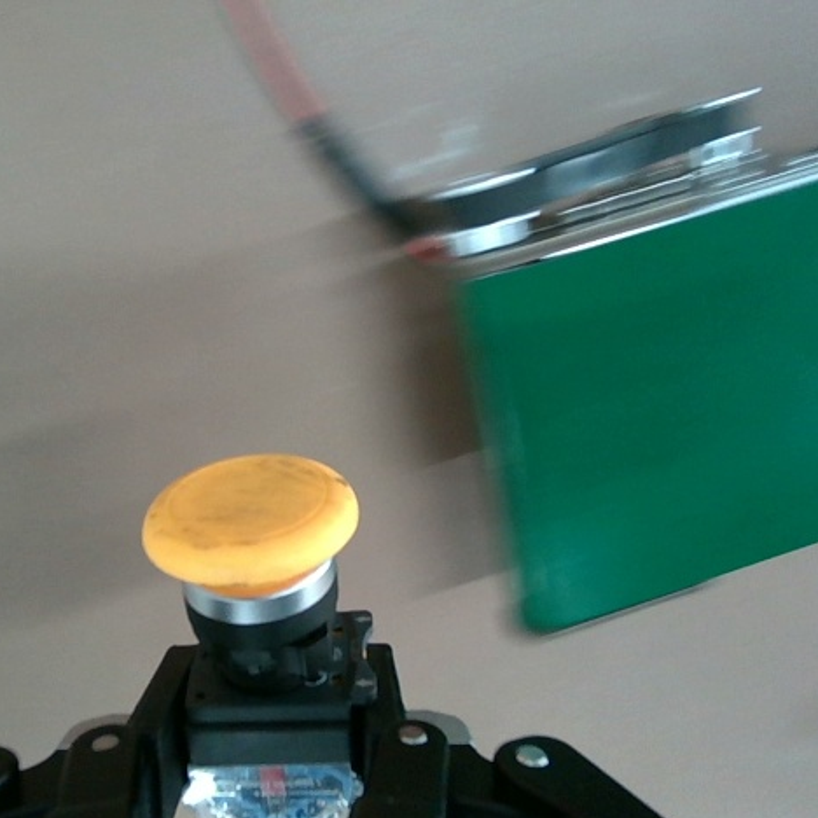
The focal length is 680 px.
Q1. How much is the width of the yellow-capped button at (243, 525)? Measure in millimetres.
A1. Best guess: 39 millimetres.

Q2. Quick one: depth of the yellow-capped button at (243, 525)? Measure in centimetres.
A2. 12 centimetres.

